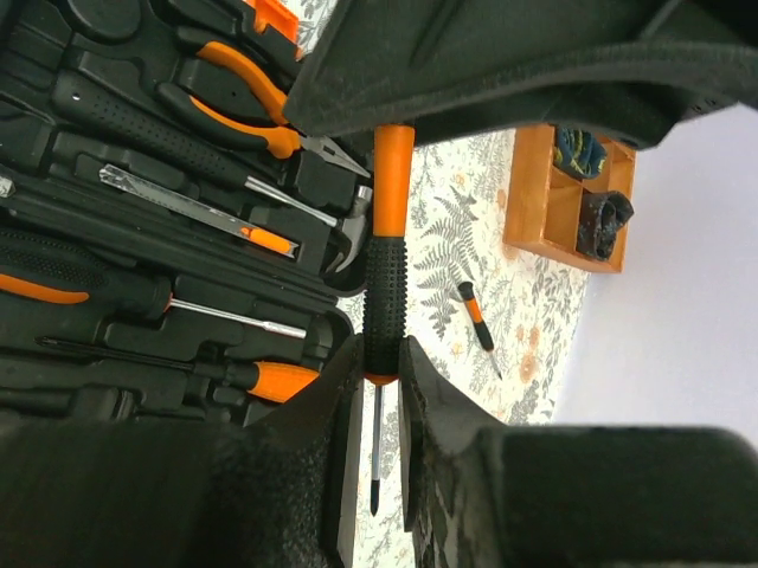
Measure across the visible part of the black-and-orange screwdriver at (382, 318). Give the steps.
Real size: about 1.3 cm
Edges: (363, 318), (405, 320)
Apparent size = sqrt((405 - 363)^2 + (320 - 318)^2) = 42 px
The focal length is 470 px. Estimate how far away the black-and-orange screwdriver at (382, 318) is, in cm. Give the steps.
Depth = focal length * real size / apparent size = 470 * 1.3 / 42 = 14.5 cm
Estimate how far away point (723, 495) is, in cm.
3.0
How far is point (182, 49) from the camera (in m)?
0.27
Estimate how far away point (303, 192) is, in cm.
31.9
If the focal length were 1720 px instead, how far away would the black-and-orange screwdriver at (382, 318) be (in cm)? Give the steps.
Depth = focal length * real size / apparent size = 1720 * 1.3 / 42 = 53.2 cm
